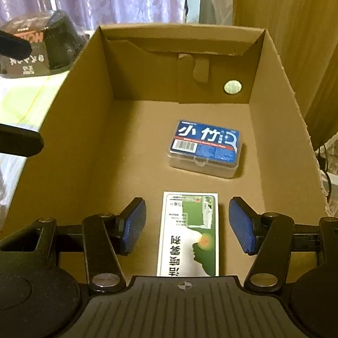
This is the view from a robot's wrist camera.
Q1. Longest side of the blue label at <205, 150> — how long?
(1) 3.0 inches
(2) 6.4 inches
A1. (1)

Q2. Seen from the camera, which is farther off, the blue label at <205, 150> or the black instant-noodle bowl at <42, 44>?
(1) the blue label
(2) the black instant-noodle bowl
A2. (2)

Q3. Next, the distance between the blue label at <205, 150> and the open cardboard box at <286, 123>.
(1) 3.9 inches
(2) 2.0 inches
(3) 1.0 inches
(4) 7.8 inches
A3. (1)

